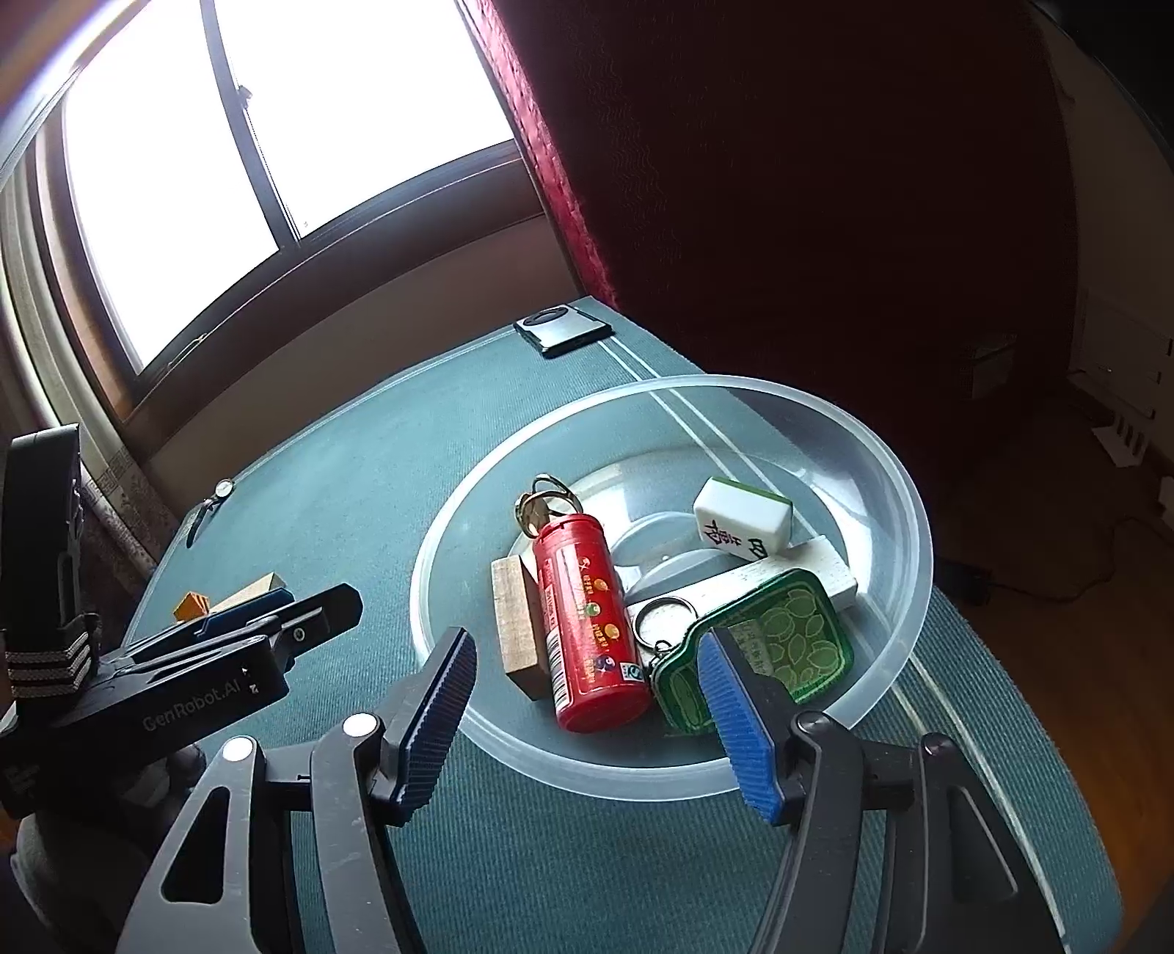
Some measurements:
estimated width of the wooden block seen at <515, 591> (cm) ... 1.8
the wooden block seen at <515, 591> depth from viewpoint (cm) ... 18.4
